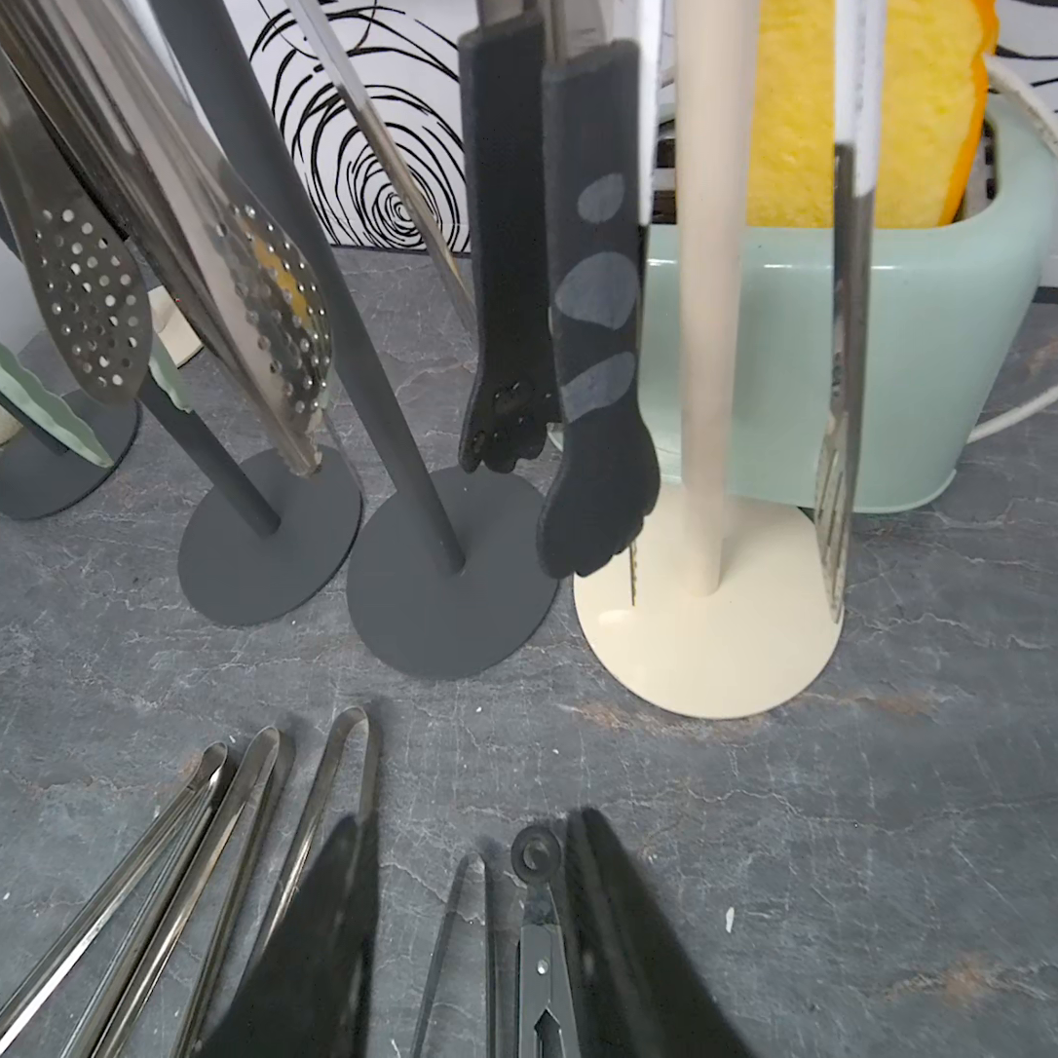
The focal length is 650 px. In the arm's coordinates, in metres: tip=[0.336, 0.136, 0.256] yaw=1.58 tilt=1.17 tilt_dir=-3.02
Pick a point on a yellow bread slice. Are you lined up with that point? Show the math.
Yellow bread slice: pixel (939, 28)
Where the gripper would land, going straight down: (613, 980)
Offset right in the image: about 0.162 m
Offset up in the image: about 0.237 m
Image right, in the arm's axes = (cos(yaw), sin(yaw)) = (cos(1.58), sin(1.58)) = (-0.009, 1.000)
Image up, in the arm's axes = (-sin(yaw), cos(yaw)) = (-1.000, -0.009)
Move = offset right * image right + offset up * image up = 0.162 * (-0.009, 1.000) + 0.237 * (-1.000, -0.009) = (-0.238, 0.160) m
New position = tip + move = (0.336, 0.136) + (-0.238, 0.160) = (0.098, 0.296) m
Distance to move = sqrt((-0.238)^2 + 0.160^2) = 0.287 m
Lined up (within 0.02 m)? 0.287 >= 0.02, so no
